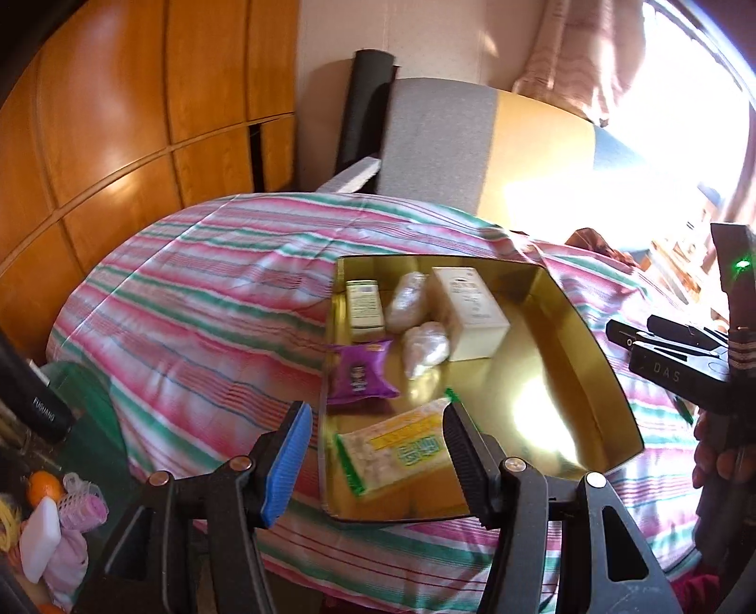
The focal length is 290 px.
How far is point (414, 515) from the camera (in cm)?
18.4
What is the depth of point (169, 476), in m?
0.062
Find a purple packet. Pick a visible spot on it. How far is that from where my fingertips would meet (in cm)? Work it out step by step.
Where the fingertips would meet: pixel (375, 406), depth ≈ 13.1 cm
Purple packet: pixel (358, 374), depth ≈ 23.9 cm
Forward = object depth - fingertip depth = 23.9 - 13.1 = 10.8 cm
Right of the fingertips ≈ -1.4 cm
Down from the fingertips ≈ 0.2 cm
Straight-line distance = √(forward² + right² + down²) = √(10.8² + (-1.4)² + 0.2²) = 10.9 cm
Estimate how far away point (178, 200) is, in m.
0.660
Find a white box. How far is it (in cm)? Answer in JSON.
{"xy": [473, 320], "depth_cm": 26.1}
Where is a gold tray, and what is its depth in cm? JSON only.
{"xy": [549, 395], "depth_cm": 26.3}
